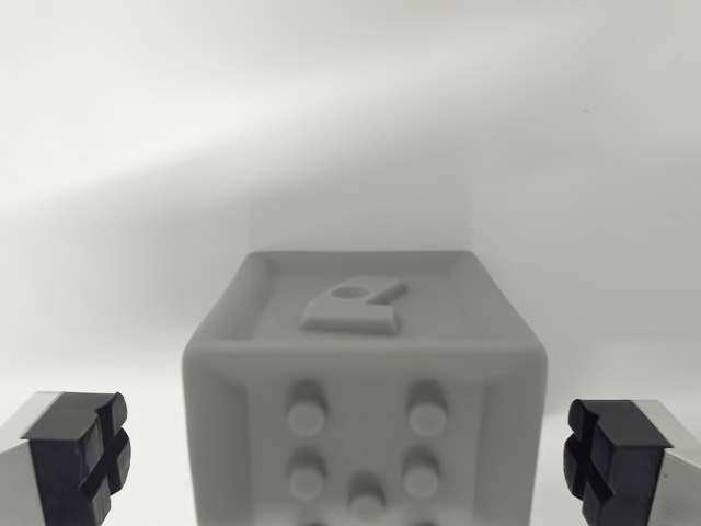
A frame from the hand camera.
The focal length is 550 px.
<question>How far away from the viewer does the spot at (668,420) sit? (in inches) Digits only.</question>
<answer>3.8</answer>
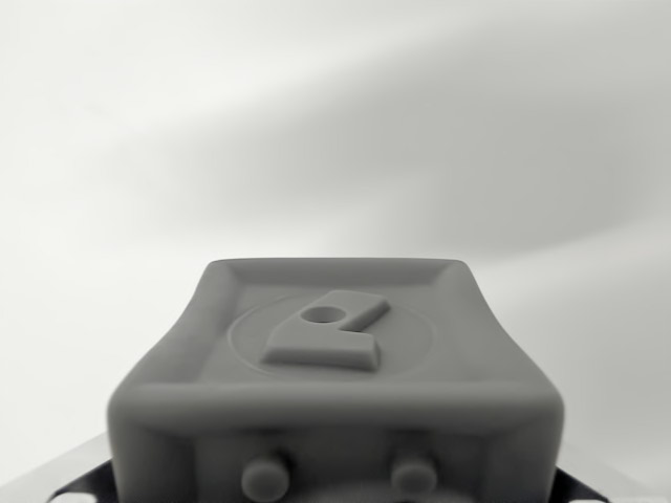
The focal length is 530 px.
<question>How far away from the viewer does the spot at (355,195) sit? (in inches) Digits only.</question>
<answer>8.4</answer>
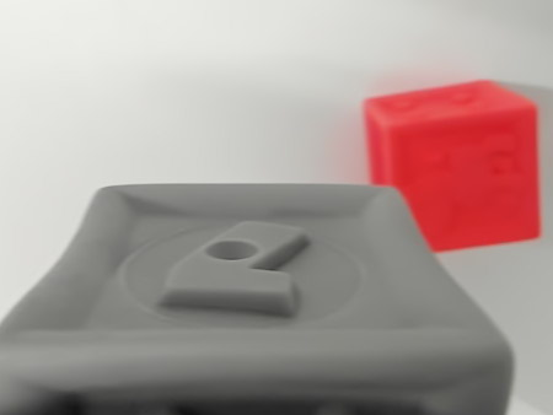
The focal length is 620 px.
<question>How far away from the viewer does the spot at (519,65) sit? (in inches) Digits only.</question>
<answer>10.7</answer>
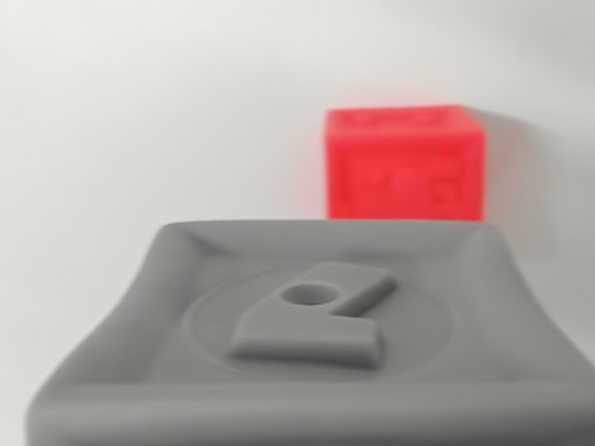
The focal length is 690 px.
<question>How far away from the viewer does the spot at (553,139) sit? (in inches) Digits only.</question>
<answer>10.9</answer>
